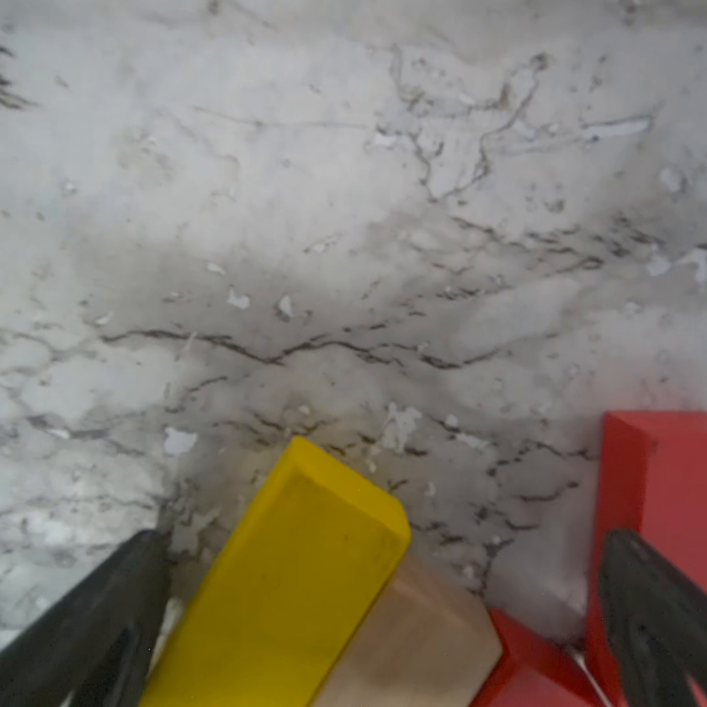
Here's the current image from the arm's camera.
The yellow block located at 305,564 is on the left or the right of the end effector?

left

